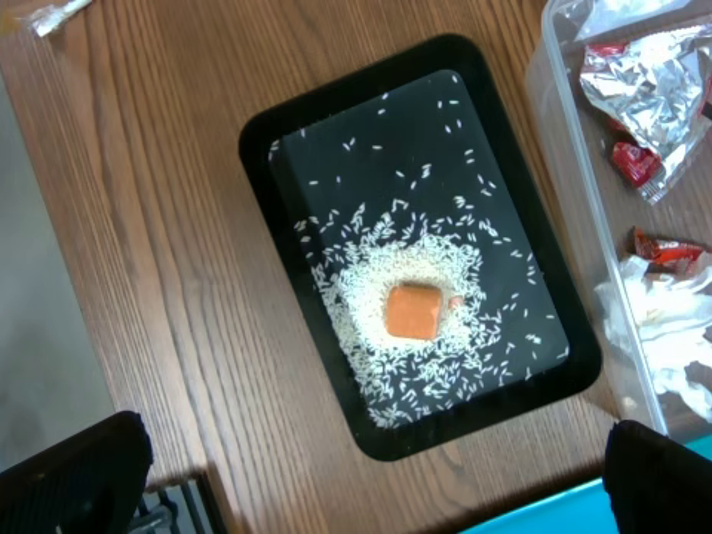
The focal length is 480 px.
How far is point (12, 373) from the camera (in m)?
1.287
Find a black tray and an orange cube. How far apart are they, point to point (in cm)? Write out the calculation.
Black tray: at (447, 52), depth ≈ 36.6 cm
Orange cube: at (414, 303), depth ≈ 35.6 cm
Offset in the image plane ≈ 19.2 cm
Depth offset = 36.6 − 35.6 = 1.0 cm
Straight-line distance = √(offset in the image plane² + depth offset²) = √(19.2² + 1.0²) = 19.2 cm
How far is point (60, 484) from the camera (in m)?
0.070
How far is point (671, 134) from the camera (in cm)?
33.7
